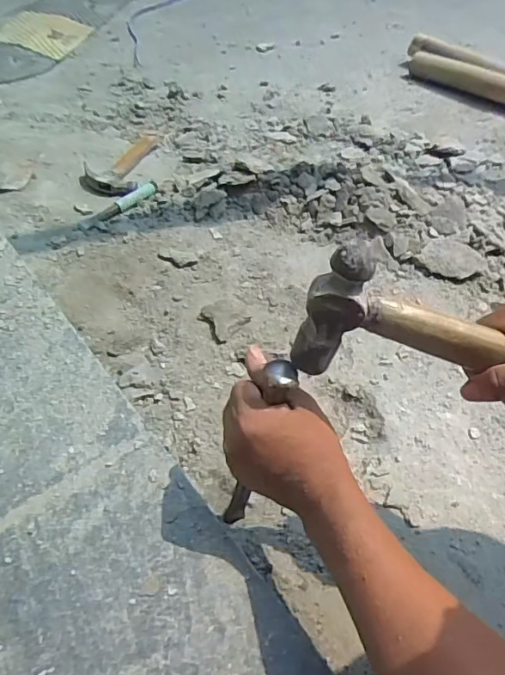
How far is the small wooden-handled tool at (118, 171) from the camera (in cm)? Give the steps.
Opposite edges: (80, 180), (158, 146)
Physical size parallel to the image plane ≈ 16.3 cm
Apparent size = √((158 - 80)² + (180 - 146)²) = 85 px
Focal length ≈ 520 px
Distance from the camera = focal length × physical size / apparent size = 520 × 16.3 / 85 = 99.7 cm
